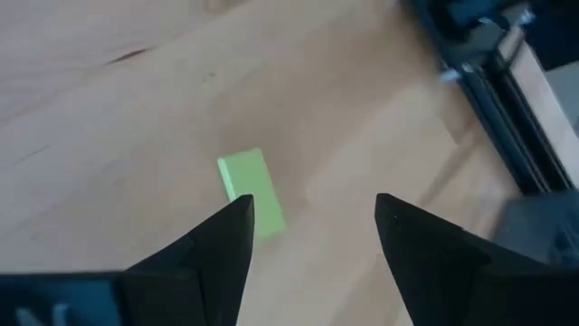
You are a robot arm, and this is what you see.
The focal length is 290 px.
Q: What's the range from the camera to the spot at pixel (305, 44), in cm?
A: 25.5 cm
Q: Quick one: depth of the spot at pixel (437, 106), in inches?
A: 12.7 in
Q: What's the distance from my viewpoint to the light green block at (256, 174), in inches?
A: 8.5 in
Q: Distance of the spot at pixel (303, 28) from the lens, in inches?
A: 10.1 in
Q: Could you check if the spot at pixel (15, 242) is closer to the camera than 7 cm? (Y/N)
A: N
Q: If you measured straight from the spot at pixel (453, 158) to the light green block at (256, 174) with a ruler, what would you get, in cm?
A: 23.4 cm
